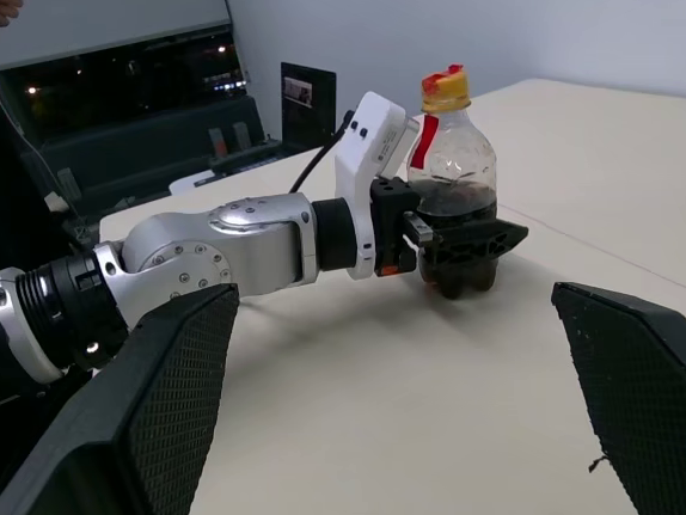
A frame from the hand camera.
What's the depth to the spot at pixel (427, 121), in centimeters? 31.4 centimeters
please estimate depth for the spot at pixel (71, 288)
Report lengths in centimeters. 25.7 centimeters
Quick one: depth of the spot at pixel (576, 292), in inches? 3.8 inches
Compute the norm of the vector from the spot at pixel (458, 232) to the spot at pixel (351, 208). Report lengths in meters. 0.075 meters
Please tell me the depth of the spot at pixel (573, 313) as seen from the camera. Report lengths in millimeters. 96 millimeters
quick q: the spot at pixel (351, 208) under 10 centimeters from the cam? No
